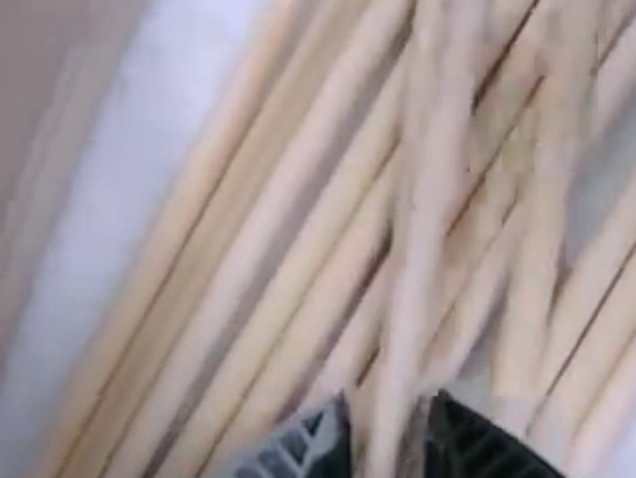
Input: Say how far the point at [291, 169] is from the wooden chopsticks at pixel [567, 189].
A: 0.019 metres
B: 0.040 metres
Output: B
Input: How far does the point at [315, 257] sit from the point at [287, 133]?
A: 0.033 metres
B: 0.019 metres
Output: B
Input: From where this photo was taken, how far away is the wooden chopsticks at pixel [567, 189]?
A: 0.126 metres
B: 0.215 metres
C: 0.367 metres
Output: A
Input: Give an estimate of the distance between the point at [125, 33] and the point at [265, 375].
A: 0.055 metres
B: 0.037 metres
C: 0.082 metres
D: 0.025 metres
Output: A
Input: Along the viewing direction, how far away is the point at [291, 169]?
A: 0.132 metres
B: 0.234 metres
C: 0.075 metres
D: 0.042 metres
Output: A
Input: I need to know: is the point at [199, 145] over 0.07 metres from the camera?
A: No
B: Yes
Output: B
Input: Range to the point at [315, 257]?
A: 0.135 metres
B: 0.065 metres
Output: A
